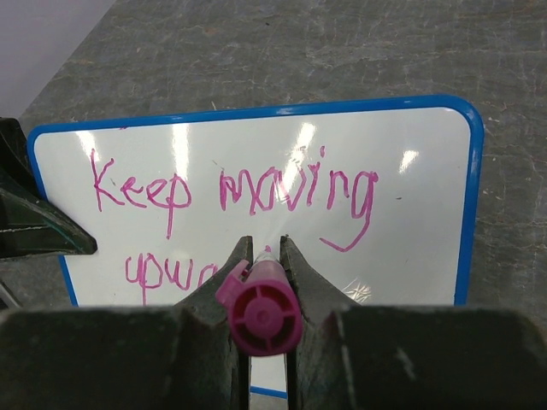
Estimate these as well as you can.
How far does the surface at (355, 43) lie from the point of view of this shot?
Estimated at 39.0 centimetres.

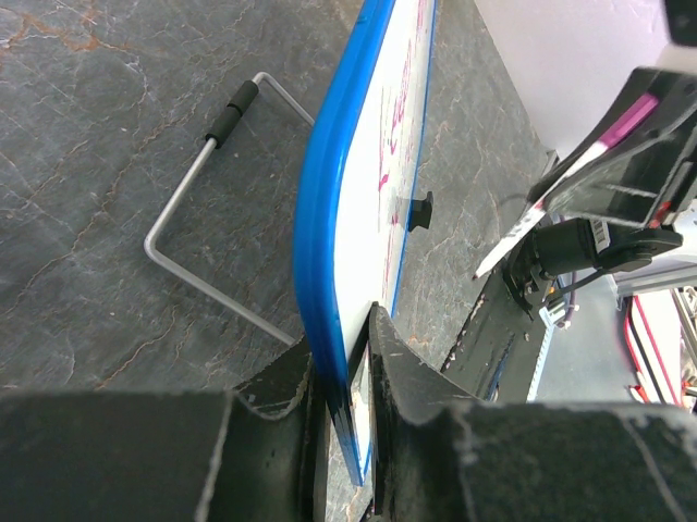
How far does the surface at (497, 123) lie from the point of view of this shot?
Estimated at 58.9 centimetres.

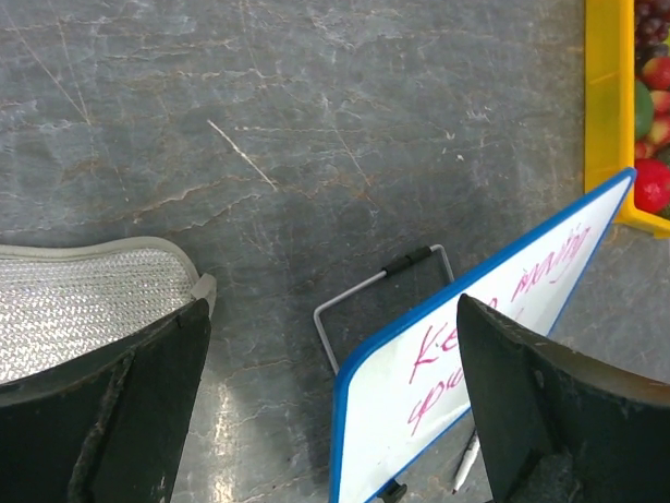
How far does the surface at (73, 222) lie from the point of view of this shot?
Estimated at 25.5 centimetres.

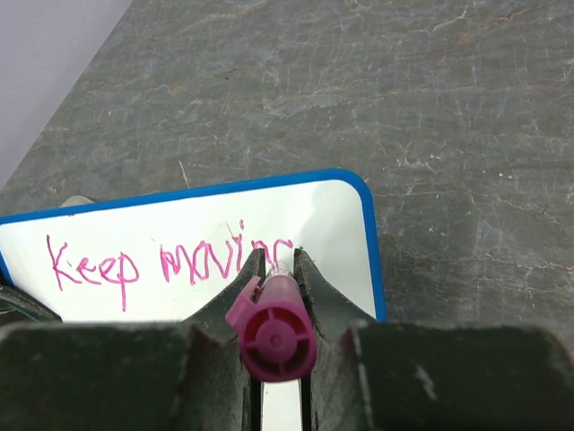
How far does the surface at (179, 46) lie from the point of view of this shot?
Estimated at 56.4 centimetres.

